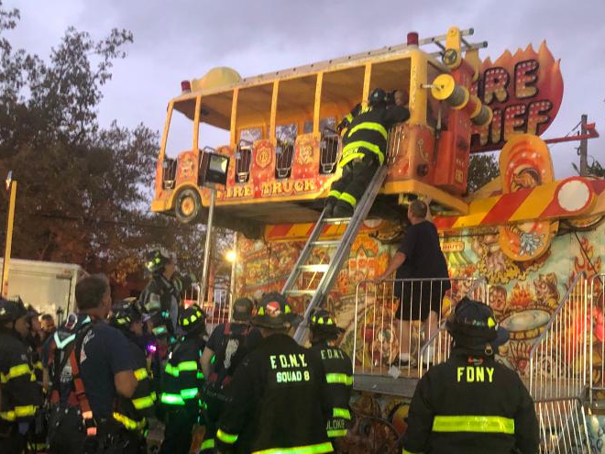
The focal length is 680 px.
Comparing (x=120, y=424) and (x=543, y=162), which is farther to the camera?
(x=543, y=162)

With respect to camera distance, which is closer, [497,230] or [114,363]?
[114,363]

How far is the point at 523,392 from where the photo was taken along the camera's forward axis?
3805mm

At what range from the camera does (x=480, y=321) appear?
3784 mm

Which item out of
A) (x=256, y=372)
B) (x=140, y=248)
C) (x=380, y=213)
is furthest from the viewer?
(x=140, y=248)

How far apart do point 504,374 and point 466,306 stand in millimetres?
424

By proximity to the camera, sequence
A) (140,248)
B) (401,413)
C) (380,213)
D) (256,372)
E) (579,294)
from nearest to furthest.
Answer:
1. (256,372)
2. (401,413)
3. (579,294)
4. (380,213)
5. (140,248)

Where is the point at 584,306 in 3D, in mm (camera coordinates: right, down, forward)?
(3097, 876, 7475)

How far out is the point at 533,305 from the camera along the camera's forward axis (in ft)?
30.2

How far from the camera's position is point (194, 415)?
6.78m

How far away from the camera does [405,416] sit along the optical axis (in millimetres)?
6944

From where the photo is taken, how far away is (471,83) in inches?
413

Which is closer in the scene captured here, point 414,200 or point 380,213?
point 414,200

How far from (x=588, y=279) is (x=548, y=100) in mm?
3288

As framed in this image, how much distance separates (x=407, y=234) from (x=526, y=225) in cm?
248

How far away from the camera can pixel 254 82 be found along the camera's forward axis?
10930 mm

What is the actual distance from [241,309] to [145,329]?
137cm

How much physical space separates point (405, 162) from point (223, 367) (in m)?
4.03

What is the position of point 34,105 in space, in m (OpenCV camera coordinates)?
(-9.36, -4.22, 23.93)

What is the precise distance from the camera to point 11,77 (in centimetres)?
2397

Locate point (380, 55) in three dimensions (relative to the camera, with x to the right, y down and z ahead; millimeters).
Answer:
(1110, -2428, 9662)

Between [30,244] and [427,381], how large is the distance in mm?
20665

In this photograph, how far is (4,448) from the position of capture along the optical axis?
17.8ft
